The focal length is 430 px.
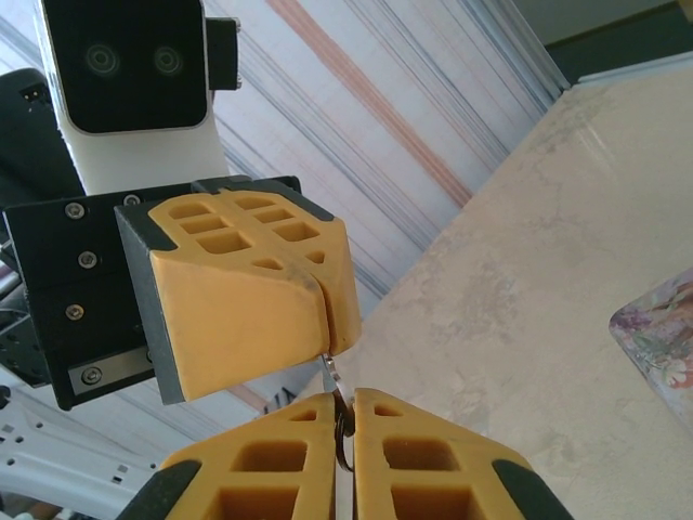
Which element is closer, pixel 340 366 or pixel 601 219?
pixel 601 219

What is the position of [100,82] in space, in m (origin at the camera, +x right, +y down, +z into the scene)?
(-0.071, -0.051, 0.124)

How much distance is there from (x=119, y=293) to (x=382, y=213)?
63.1 cm

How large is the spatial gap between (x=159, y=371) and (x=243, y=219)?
0.046 m

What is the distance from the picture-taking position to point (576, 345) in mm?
383

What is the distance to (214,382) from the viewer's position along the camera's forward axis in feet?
0.302

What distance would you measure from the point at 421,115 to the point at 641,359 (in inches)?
22.27

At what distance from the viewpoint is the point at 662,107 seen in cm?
50.6

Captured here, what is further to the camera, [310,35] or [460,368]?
[310,35]

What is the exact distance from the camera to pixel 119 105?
5.10 inches

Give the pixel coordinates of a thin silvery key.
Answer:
(329, 372)

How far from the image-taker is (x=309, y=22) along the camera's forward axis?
2.118 ft

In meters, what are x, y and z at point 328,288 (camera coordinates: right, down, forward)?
(-0.003, 0.006, 0.086)

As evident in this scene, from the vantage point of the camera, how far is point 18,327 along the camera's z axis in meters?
0.220

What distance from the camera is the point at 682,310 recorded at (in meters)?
0.246

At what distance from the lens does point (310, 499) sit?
0.056 meters

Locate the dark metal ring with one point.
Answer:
(340,440)

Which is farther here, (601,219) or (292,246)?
(601,219)

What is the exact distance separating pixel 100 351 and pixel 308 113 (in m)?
0.599
